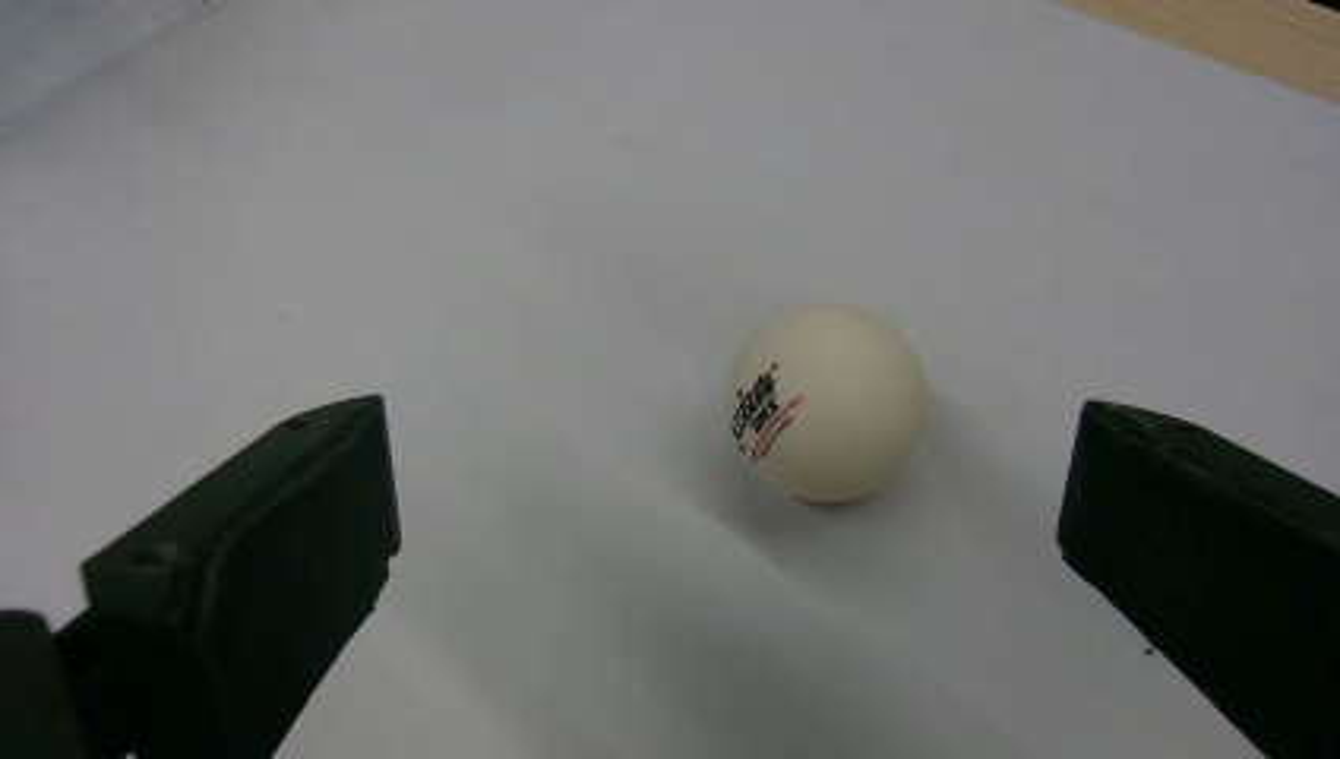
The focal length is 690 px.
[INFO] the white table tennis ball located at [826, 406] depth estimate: 5 inches.
